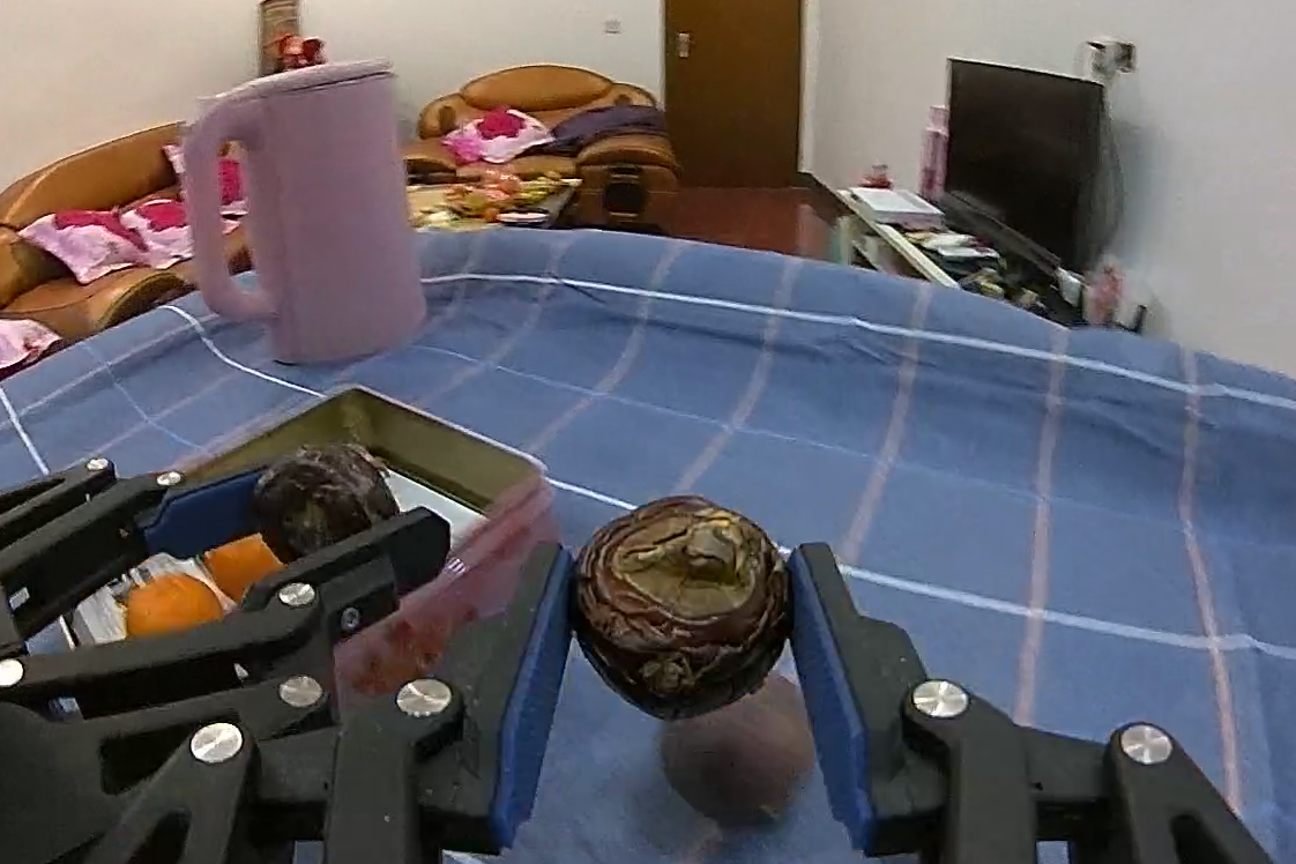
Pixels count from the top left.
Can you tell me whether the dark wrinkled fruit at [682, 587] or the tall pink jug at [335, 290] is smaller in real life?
the dark wrinkled fruit
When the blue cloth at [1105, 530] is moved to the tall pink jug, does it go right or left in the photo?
left
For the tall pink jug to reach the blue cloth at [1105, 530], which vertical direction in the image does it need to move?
down
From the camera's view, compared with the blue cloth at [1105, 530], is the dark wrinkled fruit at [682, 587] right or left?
left
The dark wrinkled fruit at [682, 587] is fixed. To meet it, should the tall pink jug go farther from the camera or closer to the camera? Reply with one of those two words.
closer
